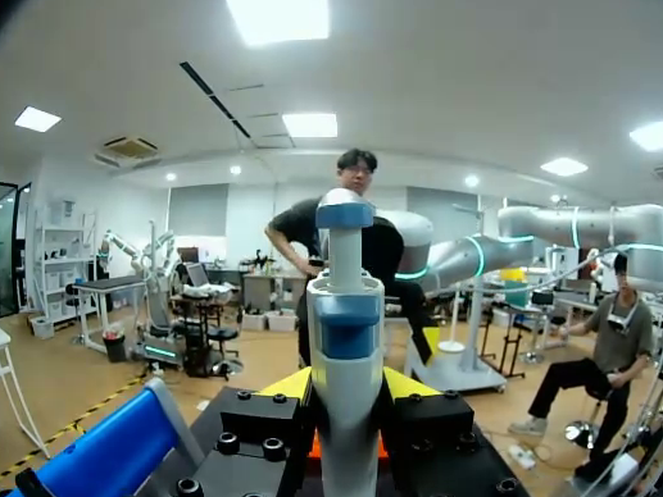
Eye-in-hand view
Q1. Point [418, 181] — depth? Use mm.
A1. Approx. 4919 mm.

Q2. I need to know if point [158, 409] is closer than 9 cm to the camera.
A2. Nope.

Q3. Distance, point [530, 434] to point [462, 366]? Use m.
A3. Approx. 1.070 m.

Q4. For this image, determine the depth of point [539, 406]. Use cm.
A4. Approx. 115.2 cm.

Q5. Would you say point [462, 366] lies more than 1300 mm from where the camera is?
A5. Yep.

